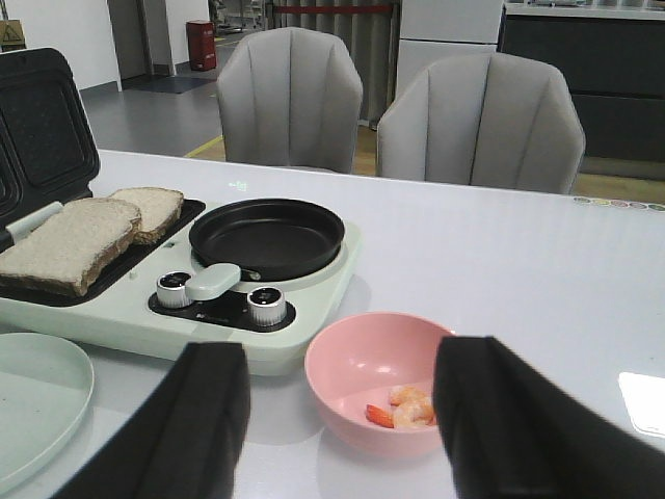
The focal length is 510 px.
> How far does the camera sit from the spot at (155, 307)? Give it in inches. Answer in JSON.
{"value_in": 17.5}
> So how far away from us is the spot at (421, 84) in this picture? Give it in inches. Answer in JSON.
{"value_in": 50.3}
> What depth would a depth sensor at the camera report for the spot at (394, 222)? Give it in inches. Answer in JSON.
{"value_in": 29.5}
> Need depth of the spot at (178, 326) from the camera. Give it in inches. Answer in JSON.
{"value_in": 16.6}
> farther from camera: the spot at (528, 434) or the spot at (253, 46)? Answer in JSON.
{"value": "spot at (253, 46)"}
